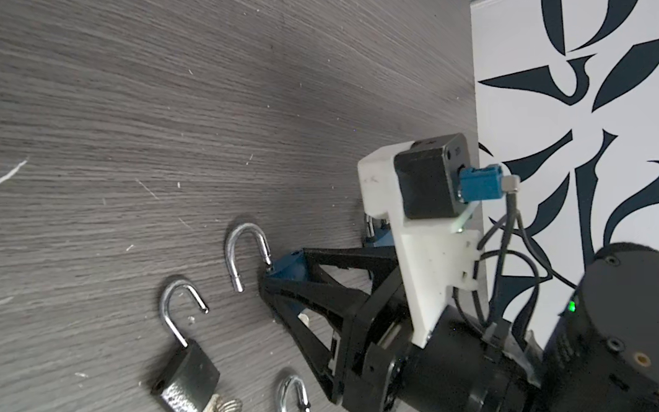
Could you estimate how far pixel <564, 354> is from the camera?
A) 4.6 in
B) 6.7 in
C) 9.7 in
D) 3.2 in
B)

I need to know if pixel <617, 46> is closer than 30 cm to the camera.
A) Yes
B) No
B)

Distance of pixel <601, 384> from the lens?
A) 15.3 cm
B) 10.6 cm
A)

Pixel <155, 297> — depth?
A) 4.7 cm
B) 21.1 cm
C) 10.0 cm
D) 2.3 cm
B)

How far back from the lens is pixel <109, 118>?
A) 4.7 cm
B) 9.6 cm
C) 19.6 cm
C)

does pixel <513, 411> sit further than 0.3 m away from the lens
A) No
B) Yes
A)

